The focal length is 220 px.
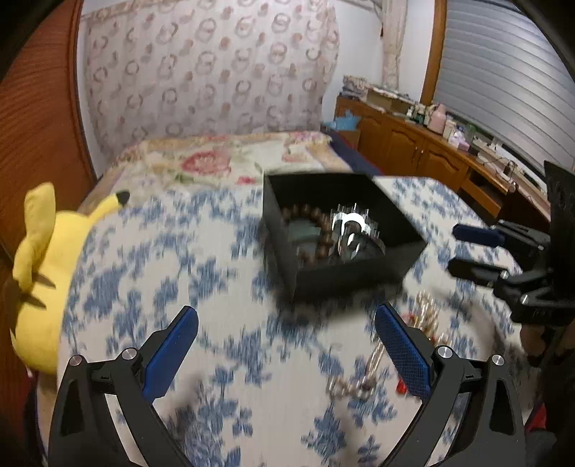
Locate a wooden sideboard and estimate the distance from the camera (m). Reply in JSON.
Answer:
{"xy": [424, 150], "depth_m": 1.205}

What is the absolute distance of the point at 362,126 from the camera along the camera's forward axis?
1.700 metres

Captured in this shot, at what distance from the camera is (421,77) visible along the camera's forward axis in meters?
1.269

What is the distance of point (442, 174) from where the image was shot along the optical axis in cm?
112.3

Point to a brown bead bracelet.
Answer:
(306,216)

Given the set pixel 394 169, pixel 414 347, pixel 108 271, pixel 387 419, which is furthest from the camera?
pixel 394 169

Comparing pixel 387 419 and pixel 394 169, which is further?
pixel 394 169

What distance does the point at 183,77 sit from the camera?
1.297m

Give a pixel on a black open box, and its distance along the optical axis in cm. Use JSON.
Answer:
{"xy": [344, 273], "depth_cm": 16.4}

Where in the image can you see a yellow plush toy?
(39, 266)

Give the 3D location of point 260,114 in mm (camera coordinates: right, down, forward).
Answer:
(-252, -1219, 1804)

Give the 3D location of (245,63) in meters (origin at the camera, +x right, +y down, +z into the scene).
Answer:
(-0.358, -1.562, 1.401)

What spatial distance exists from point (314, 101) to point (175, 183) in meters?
1.693

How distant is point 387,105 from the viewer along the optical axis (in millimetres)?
1384

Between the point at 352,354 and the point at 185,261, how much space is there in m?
0.178

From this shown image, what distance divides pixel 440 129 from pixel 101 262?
1920 millimetres

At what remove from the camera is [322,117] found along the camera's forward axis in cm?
200.0

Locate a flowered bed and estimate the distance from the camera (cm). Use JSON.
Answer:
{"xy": [222, 162], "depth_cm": 97.9}

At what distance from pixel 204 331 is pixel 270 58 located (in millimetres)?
2125

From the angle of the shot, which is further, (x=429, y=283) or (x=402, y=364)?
(x=429, y=283)

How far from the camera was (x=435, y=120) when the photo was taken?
119.6cm

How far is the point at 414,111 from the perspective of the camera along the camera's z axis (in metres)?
1.402
